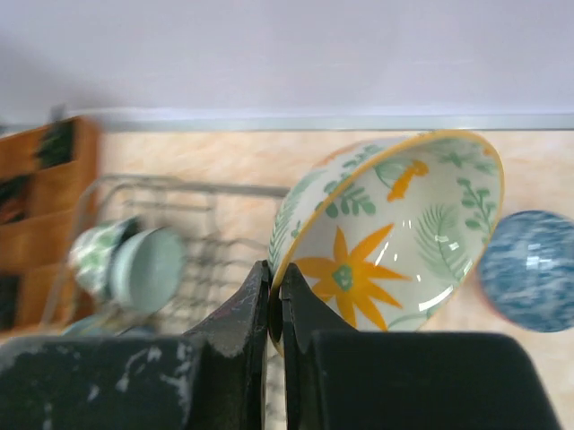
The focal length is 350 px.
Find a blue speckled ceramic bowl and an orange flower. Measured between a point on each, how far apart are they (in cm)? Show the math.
Blue speckled ceramic bowl: at (529, 269), depth ≈ 37.6 cm
Orange flower: at (344, 276), depth ≈ 18.4 cm
Gap across the image ≈ 23.4 cm
Depth gap = 37.6 - 18.4 = 19.2 cm
Straight-line distance = sqrt(gap across the image^2 + depth gap^2) = sqrt(23.4^2 + 19.2^2) = 30.3 cm
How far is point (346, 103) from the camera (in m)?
0.508
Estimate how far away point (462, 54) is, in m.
0.388
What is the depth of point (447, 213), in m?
0.178
